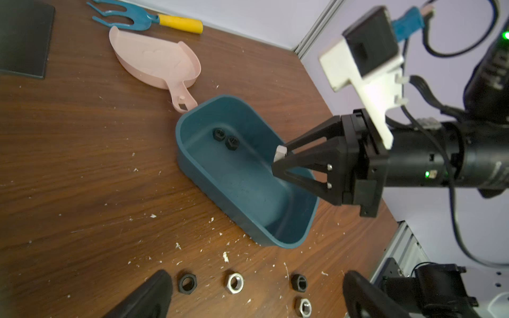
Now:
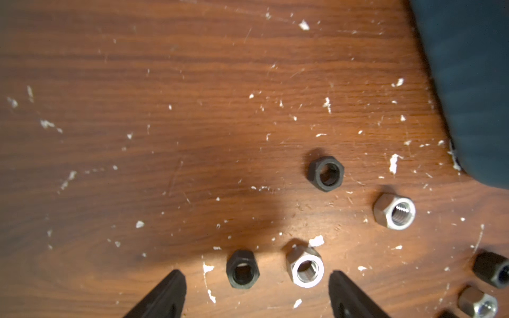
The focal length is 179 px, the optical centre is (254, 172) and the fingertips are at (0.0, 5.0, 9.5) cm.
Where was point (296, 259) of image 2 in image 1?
out of view
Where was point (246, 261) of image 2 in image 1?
out of view
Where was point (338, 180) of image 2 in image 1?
[194, 284]
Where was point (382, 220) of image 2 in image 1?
[230, 291]
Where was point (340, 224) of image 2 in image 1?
[208, 308]
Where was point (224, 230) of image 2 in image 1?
out of view
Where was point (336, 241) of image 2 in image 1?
out of view
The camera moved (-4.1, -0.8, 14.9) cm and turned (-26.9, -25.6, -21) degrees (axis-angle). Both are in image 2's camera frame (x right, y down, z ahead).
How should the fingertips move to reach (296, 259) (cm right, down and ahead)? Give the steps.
Same point in image 1: out of view, so can't triangulate
Depth by eye ≈ 12.3 cm
Right of the camera ≈ 2.8 cm
Down from the camera ≈ 5.6 cm
From the fingertips = (right, down, depth) - fingertips = (2.8, 5.6, 12.3) - (0.0, 5.0, 9.5) = (2.8, 0.6, 2.8) cm
Is that point where the fingertips would close? no
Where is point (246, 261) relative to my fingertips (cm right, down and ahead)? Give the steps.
Same point in image 1: out of view, so can't triangulate
Depth by eye ≈ 11.8 cm
Right of the camera ≈ -0.5 cm
Down from the camera ≈ 5.5 cm
From the fingertips = (right, down, depth) - fingertips = (-0.5, 5.5, 11.8) - (0.0, 5.0, 9.5) = (-0.5, 0.5, 2.3) cm
Is that point where the fingertips would close? no
